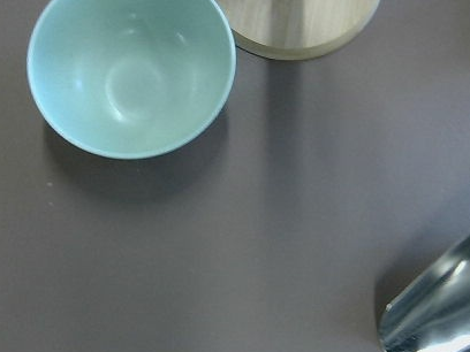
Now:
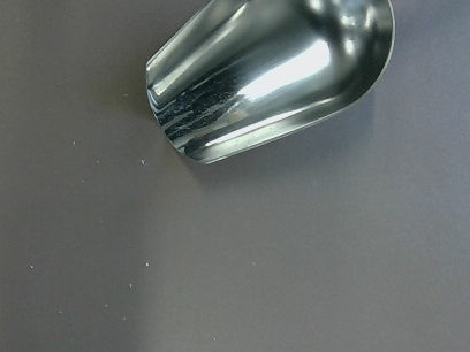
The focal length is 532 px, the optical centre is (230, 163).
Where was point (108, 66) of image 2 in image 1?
[335, 301]
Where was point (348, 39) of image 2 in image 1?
out of view
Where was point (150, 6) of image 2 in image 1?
[368, 247]
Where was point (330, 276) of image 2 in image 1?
out of view
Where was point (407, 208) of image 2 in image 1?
out of view
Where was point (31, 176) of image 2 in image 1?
out of view
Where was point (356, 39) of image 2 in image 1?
out of view
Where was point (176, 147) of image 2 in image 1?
out of view
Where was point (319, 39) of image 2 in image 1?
out of view
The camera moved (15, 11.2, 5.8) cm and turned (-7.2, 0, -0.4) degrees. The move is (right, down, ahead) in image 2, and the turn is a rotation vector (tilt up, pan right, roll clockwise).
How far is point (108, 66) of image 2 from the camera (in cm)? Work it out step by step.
Same point in image 1: (335, 301)
Lens distortion: small
Corrected for the turn = (335, 301) rotated by (7.2, 0, 0.4) degrees = (332, 232)
Parallax in x = 332 - 108 = 224 px
Pixels from centre = 332 - 230 = 102 px
Depth = (focal length × move right - pixels from centre × move ahead) / parallax = (532 × 15 - 102 × 5.8) / 224 = (7980 - 591.6) / 224 = 7388.4 / 224 = 33.0 cm
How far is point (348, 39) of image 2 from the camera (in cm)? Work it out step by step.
Same point in image 1: out of view, so can't triangulate
Depth by eye ≈ 30.7 cm
